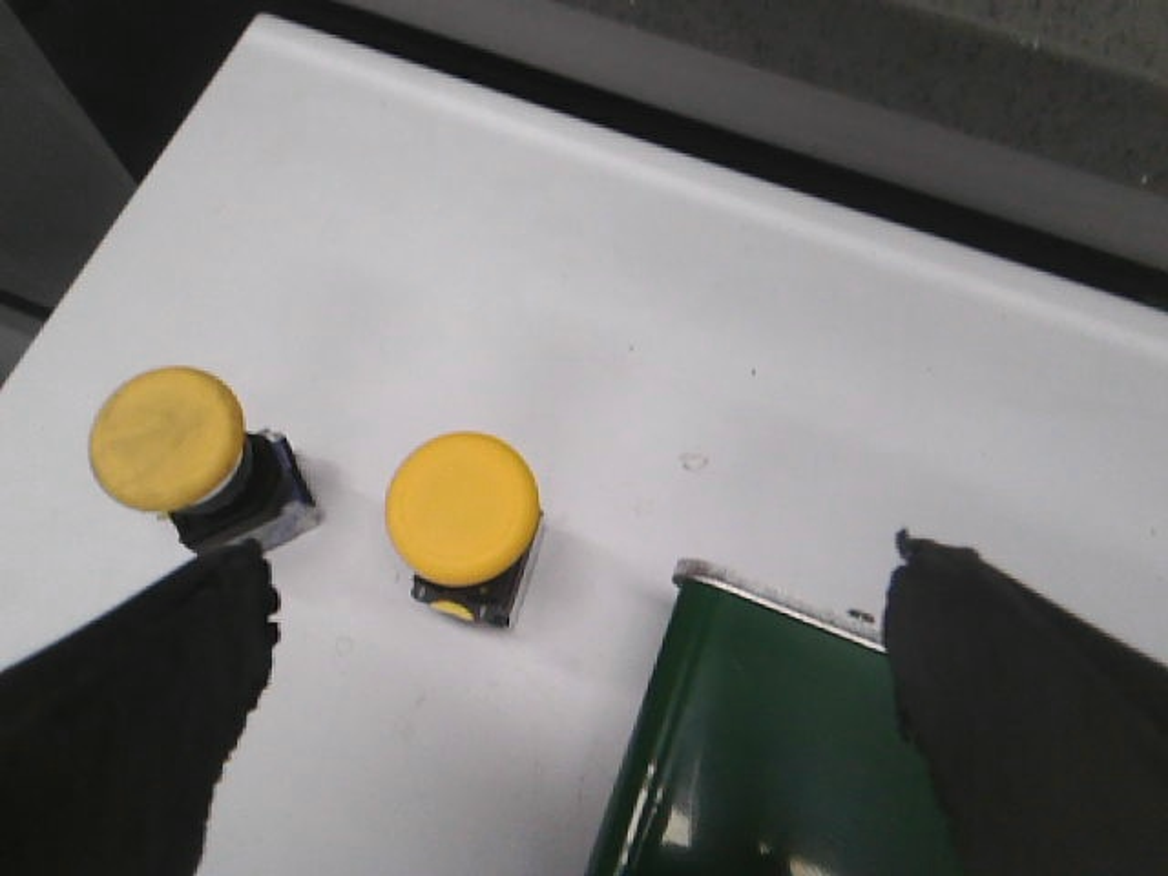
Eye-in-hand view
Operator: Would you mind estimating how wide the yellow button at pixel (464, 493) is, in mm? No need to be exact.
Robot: 37 mm
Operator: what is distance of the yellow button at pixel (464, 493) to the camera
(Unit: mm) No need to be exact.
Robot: 218 mm
